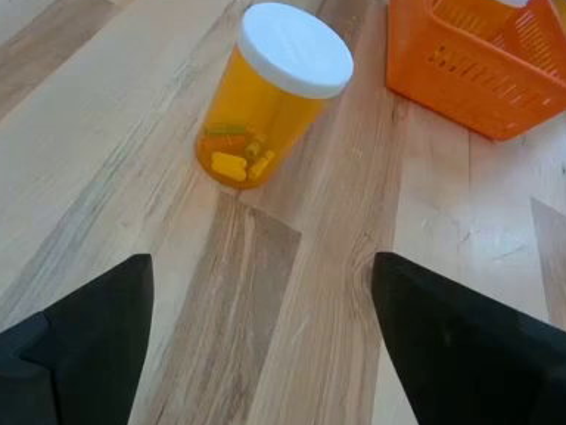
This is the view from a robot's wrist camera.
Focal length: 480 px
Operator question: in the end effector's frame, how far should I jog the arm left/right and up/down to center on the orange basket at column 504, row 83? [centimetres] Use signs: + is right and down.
[15.6, -2.0]
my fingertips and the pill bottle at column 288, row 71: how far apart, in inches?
3.1
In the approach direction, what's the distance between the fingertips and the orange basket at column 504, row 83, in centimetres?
19.1
